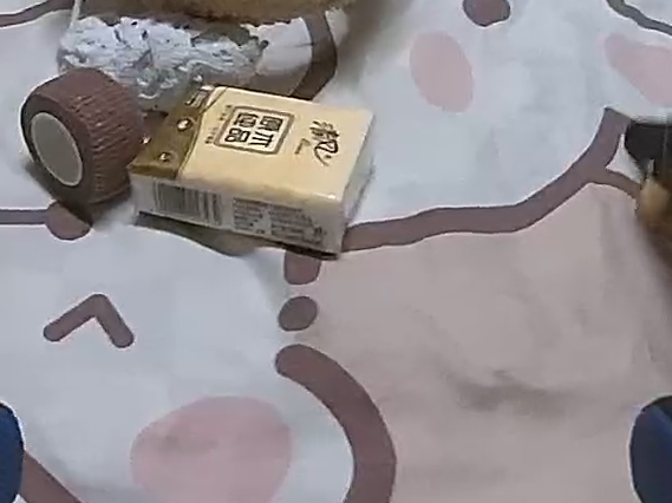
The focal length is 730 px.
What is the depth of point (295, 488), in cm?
18.4
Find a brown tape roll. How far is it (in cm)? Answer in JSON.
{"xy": [82, 125], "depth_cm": 23.3}
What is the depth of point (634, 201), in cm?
26.6
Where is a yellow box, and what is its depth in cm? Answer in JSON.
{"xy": [246, 162], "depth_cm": 23.5}
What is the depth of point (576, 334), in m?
0.22
